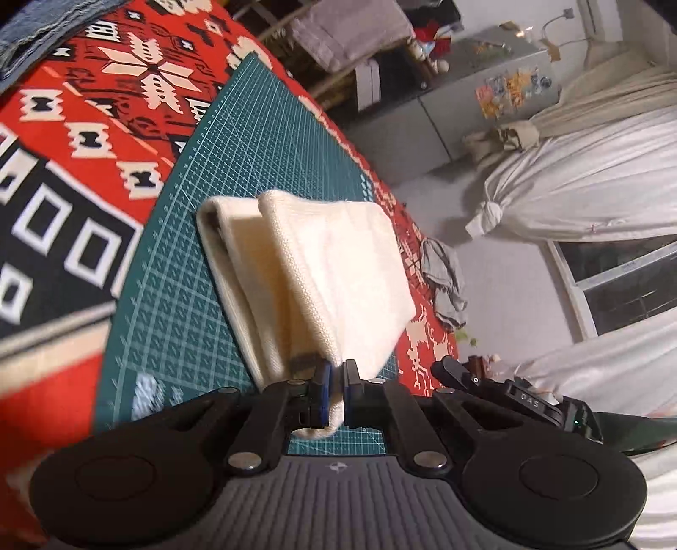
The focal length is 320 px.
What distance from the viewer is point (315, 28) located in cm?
80.4

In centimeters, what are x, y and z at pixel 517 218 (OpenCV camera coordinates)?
(88.3, -37.5, 134.0)

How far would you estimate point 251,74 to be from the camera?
0.954ft

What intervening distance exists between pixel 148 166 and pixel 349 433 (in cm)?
24.5

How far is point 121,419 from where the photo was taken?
10.5 cm

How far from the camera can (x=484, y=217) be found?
1421 millimetres

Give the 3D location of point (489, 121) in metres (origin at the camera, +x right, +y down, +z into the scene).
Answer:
(0.851, -0.978, 1.424)

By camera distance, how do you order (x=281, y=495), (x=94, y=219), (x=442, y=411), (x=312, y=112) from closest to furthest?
1. (x=281, y=495)
2. (x=442, y=411)
3. (x=94, y=219)
4. (x=312, y=112)

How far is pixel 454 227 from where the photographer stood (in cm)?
163.8

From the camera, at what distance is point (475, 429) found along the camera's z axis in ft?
0.232

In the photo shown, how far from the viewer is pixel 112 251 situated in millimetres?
125

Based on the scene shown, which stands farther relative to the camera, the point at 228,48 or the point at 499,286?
the point at 499,286

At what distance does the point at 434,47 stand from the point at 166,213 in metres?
1.757

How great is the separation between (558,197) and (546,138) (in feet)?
1.409

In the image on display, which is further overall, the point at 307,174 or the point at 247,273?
the point at 307,174

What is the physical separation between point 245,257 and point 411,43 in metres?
1.694

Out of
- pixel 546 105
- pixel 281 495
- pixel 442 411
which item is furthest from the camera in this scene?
pixel 546 105

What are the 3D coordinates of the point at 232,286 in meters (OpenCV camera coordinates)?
(-0.062, -0.005, 0.179)

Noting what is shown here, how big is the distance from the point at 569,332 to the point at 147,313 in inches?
58.60

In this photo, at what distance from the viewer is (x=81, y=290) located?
106 mm

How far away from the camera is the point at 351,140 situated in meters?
1.596

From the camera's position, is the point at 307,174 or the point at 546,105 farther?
the point at 546,105

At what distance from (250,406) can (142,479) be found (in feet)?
0.163
